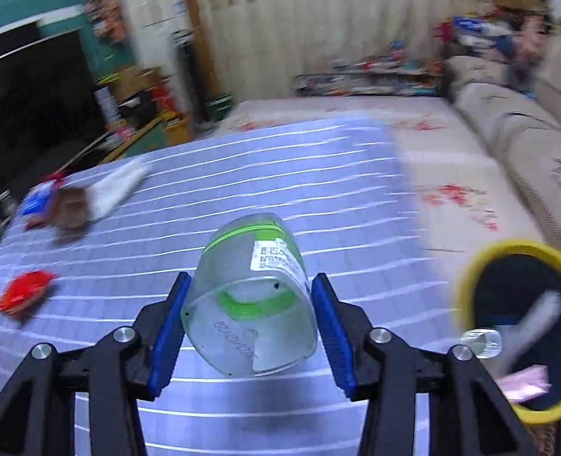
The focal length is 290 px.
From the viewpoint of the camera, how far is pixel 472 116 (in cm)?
137.7

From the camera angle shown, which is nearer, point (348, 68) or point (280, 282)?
point (280, 282)

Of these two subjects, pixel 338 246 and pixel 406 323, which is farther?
pixel 338 246

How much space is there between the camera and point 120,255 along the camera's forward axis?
0.925ft

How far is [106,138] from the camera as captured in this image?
65.32 inches

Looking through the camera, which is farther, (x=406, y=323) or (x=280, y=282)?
(x=406, y=323)

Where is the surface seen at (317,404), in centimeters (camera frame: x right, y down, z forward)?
(2.6, 11.3, 15.9)

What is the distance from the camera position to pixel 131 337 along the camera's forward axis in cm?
6.9

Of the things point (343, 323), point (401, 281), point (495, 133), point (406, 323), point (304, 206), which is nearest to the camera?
point (343, 323)

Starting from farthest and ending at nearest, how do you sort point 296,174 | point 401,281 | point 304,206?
point 296,174
point 304,206
point 401,281

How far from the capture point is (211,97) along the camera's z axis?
2332 millimetres

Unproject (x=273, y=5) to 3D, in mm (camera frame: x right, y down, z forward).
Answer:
(-6, -1977, 2029)

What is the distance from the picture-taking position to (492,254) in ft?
0.896

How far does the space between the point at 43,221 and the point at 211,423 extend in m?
0.428

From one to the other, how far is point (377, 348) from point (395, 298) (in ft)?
0.504

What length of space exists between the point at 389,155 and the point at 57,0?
2.429m

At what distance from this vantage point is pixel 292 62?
2398 millimetres

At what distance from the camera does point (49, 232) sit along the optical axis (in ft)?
1.107

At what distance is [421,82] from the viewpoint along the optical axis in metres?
1.997

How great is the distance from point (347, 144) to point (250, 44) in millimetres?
2530

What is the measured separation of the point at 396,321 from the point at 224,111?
262.5 centimetres

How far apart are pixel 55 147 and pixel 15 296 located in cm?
161.9

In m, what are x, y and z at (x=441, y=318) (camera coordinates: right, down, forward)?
(0.125, 0.071, 0.191)
